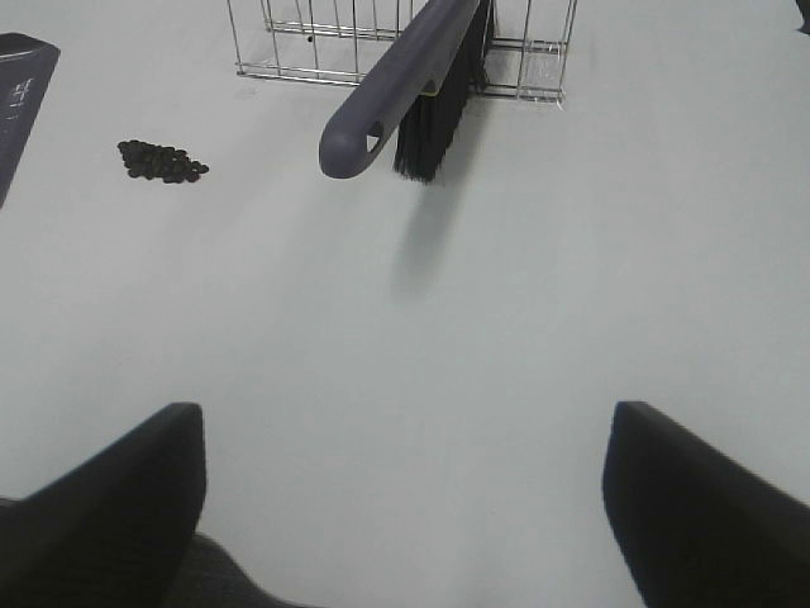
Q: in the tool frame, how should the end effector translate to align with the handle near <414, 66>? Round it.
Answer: Shift it 1 cm to the right and 6 cm up.
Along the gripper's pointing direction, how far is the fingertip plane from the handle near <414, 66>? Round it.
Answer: Roughly 32 cm ahead of the tips.
